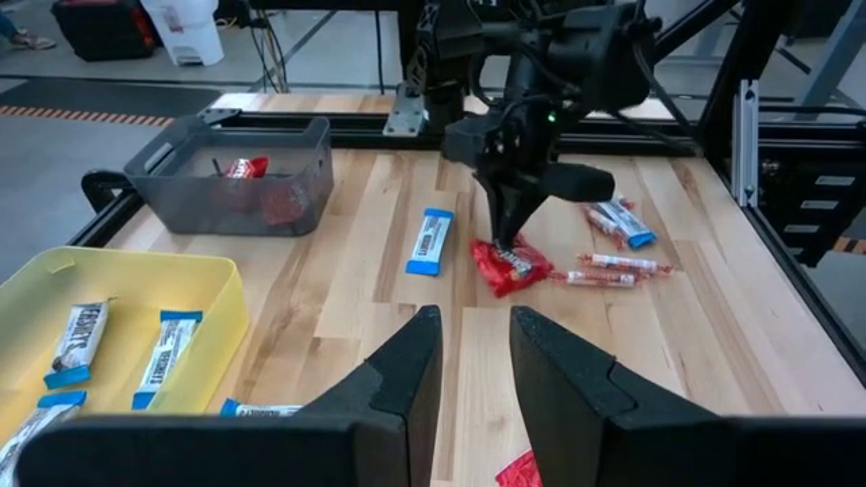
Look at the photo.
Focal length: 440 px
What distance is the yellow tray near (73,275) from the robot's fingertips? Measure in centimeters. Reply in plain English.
The distance separating the yellow tray near (73,275) from the fingertips is 44.6cm.
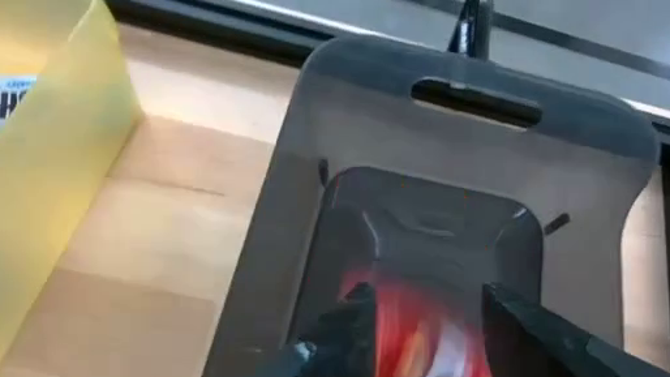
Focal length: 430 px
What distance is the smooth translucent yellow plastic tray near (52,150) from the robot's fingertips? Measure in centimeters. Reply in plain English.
The distance separating the smooth translucent yellow plastic tray near (52,150) from the fingertips is 16.3cm.
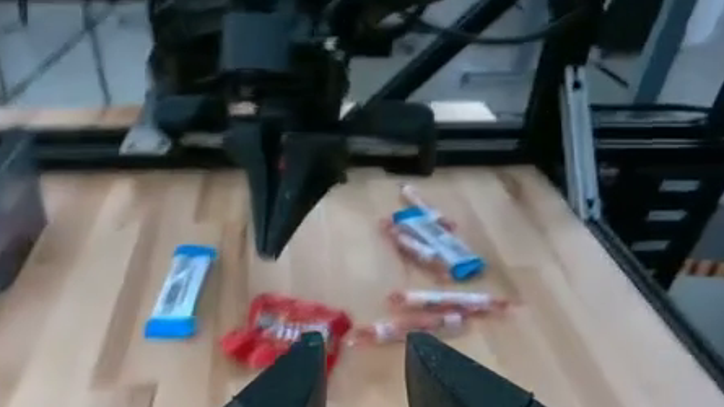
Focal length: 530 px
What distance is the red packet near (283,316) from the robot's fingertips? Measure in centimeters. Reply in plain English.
The distance separating the red packet near (283,316) from the fingertips is 27.2cm.
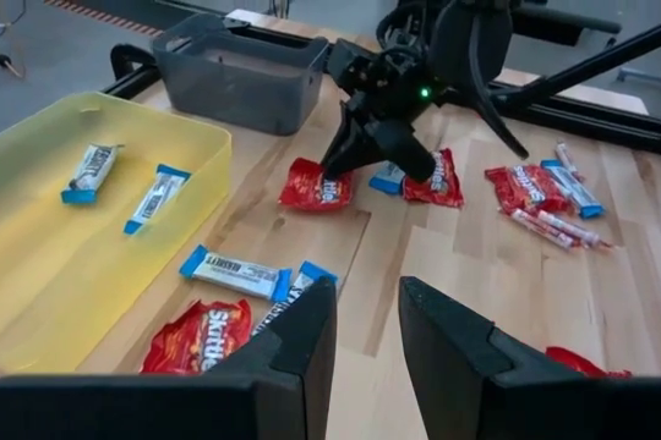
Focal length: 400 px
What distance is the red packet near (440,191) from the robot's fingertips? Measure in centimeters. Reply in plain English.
The distance separating the red packet near (440,191) from the fingertips is 35.2cm.
